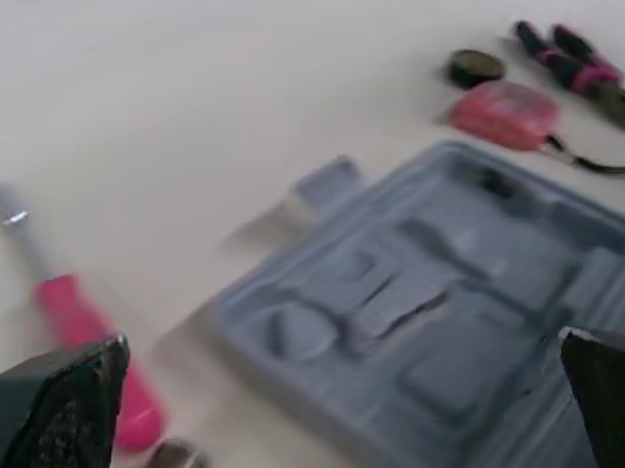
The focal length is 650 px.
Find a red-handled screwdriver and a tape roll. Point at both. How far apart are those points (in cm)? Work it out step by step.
Red-handled screwdriver: at (76, 321), depth ≈ 23.4 cm
Tape roll: at (472, 67), depth ≈ 45.0 cm
Offset across the image ≈ 26.3 cm
Depth offset = 45.0 - 23.4 = 21.6 cm
Total distance = √(offset across the image² + depth offset²) = √(26.3² + 21.6²) = 34.0 cm
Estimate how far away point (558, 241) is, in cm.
31.9
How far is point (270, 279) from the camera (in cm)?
26.7
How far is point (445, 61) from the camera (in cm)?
48.2
